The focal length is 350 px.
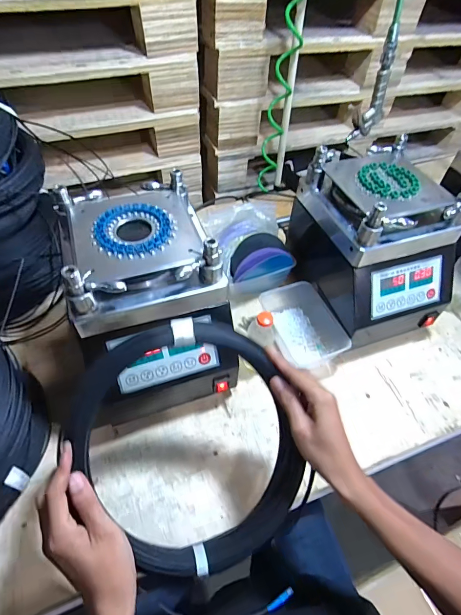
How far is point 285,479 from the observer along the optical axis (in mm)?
442

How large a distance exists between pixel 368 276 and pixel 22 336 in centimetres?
67.3

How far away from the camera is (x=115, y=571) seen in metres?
0.339

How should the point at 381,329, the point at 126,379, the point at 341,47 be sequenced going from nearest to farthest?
1. the point at 126,379
2. the point at 381,329
3. the point at 341,47

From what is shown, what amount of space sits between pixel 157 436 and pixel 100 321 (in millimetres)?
239

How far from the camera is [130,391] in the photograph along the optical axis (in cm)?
51.2

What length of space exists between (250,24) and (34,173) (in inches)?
24.10

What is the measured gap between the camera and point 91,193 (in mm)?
554

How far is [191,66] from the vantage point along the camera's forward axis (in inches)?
33.27

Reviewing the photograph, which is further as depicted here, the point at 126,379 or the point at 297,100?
the point at 297,100

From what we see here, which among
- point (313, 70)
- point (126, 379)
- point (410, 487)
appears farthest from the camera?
point (410, 487)

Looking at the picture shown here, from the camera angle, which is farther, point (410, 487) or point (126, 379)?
point (410, 487)

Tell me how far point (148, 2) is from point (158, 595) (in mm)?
1082

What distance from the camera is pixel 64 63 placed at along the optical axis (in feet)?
2.506

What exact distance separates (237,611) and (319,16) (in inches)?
53.87

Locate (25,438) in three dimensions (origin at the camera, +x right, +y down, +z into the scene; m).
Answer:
(-0.302, 0.193, 0.511)

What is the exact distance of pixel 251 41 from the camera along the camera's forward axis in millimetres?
845

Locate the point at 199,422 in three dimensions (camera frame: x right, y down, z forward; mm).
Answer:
(-55, 200, 604)

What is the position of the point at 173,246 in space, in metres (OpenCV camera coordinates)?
(-0.079, -0.085, 0.484)

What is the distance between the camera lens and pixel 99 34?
1.074 meters

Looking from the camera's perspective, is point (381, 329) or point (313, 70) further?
point (313, 70)

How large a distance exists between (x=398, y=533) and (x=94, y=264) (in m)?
0.463

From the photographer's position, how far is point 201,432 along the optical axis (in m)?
0.594
